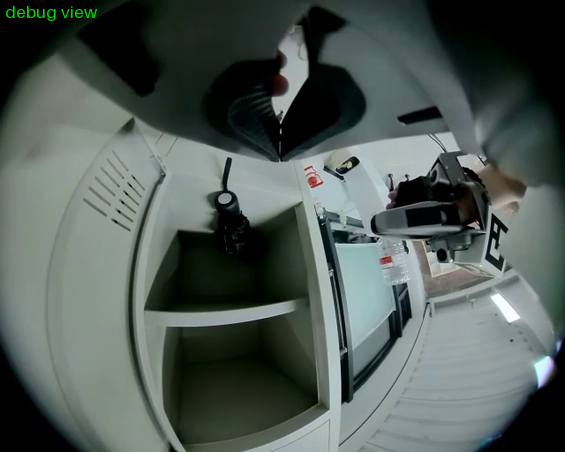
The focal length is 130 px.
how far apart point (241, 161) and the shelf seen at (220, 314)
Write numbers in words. Two hundred fifty-seven millimetres.
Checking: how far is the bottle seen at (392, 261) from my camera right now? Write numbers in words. Nine hundred twenty-three millimetres.
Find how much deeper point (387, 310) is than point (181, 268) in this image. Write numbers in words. One thousand three hundred twenty-one millimetres.
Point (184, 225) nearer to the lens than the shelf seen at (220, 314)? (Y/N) N.
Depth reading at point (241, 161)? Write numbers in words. Two hundred twenty-eight millimetres.
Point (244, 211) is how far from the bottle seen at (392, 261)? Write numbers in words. One thousand two hundred forty-six millimetres.
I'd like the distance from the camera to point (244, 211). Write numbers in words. Two hundred eighty-nine millimetres.
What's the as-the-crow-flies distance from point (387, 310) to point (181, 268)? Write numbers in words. Two thousand eight hundred eighty-one millimetres.
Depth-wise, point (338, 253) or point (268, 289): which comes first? Point (268, 289).
